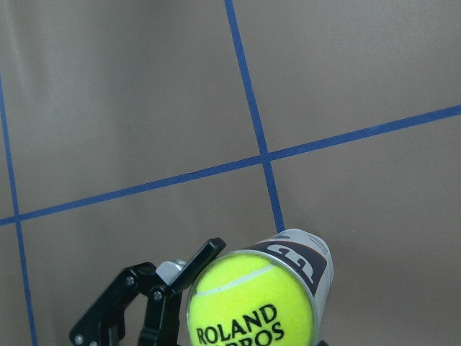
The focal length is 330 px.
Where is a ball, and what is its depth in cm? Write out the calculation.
Position in the image: (247, 302)
Edge pixels: (189, 299), (309, 299)
Size in the image = 309 − 189 = 120 px
True size ≈ 6.0 cm
Depth = focal length × true size / size in the image = 330 × 6.0 / 120 = 16.5 cm
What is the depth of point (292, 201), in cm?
38.9
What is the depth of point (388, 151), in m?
0.359
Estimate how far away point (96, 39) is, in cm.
48.0
